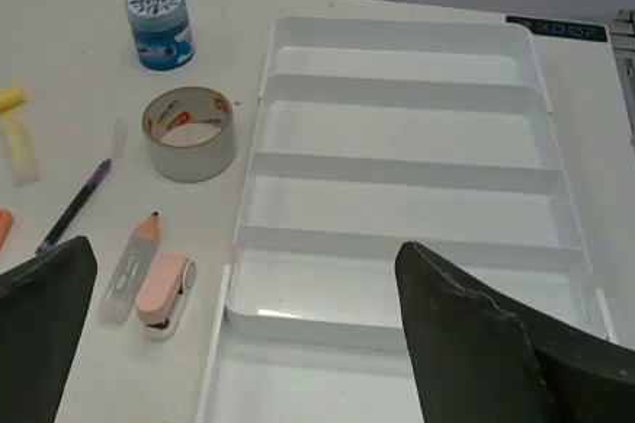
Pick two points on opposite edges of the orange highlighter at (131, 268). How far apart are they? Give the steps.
Physical size ~ 10.0 cm
Edges: (109, 321), (156, 213)
Apparent size = sqrt((156 - 109)**2 + (321 - 213)**2) = 118 px
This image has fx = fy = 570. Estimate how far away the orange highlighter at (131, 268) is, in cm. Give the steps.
Depth = focal length * physical size / apparent size = 570 * 10.0 / 118 = 48.3 cm
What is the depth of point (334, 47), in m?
0.64
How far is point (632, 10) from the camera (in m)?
0.68
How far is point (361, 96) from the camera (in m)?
0.57
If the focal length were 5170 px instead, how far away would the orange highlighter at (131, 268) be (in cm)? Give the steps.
Depth = focal length * physical size / apparent size = 5170 * 10.0 / 118 = 438.1 cm
